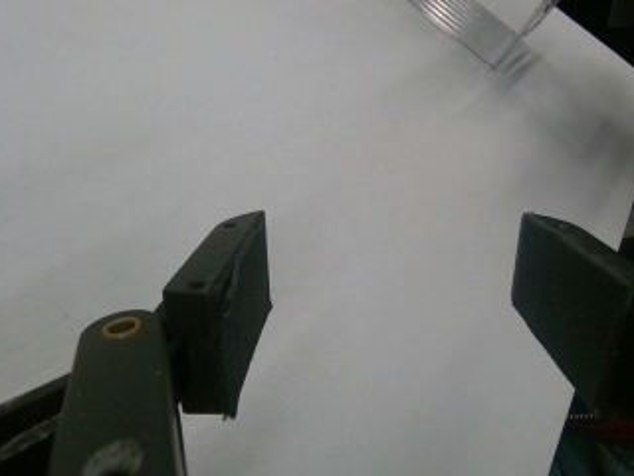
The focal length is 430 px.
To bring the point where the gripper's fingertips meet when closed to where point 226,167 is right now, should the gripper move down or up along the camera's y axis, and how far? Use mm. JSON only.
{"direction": "up", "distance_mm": 36}

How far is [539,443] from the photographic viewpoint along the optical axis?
189 millimetres

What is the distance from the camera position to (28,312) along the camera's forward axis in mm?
154

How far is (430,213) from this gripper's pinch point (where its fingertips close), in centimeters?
14.2

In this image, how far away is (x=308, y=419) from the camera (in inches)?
6.44

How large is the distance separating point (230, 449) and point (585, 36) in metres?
0.546

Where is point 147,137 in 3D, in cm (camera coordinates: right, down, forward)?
(-7.8, -4.7, 20.6)

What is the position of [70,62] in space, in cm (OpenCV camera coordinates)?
(-11.8, -8.4, 21.5)

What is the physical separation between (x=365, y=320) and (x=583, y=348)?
119 mm

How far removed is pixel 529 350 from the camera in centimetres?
21.6

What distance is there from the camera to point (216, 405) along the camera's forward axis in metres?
0.078

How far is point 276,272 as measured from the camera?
192 millimetres

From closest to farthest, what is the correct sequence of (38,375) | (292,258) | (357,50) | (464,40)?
(38,375)
(292,258)
(357,50)
(464,40)

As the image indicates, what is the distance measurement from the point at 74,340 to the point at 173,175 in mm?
81

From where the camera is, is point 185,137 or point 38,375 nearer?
point 38,375

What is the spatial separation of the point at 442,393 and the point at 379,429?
0.118ft

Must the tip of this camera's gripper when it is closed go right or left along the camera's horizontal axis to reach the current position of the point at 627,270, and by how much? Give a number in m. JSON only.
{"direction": "right", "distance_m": 0.037}

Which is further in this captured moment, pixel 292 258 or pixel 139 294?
pixel 292 258

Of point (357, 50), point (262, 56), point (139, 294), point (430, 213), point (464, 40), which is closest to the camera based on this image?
point (139, 294)

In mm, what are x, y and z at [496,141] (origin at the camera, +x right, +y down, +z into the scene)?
(130, -70, 303)

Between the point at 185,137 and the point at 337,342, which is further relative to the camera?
the point at 185,137

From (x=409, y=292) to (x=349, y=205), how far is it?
2.15 inches

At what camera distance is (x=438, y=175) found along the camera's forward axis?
26.2cm

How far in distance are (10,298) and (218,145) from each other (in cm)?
10.8

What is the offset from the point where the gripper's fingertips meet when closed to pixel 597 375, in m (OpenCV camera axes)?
(0.033, 0.023, -0.036)

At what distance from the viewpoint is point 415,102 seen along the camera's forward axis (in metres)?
0.293

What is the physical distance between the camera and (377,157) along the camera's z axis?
25.2cm
